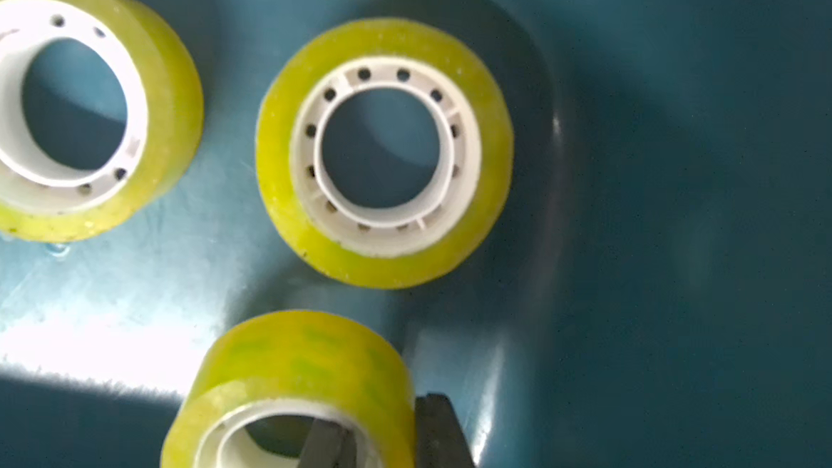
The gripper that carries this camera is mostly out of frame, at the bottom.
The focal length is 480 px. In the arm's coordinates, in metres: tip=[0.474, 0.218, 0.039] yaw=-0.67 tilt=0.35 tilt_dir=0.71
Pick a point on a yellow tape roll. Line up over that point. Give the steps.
Yellow tape roll: pixel (10, 11)
Spot straight below the gripper: (385, 444)
Gap right in the image ≈ -0.067 m
Gap up in the image ≈ 0.077 m
Image right, in the arm's axes = (cos(yaw), sin(yaw)) = (cos(-0.67), sin(-0.67)) = (0.784, -0.621)
Image up, in the arm's axes = (-sin(yaw), cos(yaw)) = (0.621, 0.784)
Move = gap right × image right + gap up × image up = -0.067 × (0.784, -0.621) + 0.077 × (0.621, 0.784) = (-0.005, 0.102) m
Goal = tip + move = (0.474, 0.218) + (-0.005, 0.102) = (0.469, 0.320) m
Length of the move = √((-0.005)² + 0.102²) = 0.102 m
Lined up before the move (within 0.02 m)? 0.102 ≥ 0.02, so no
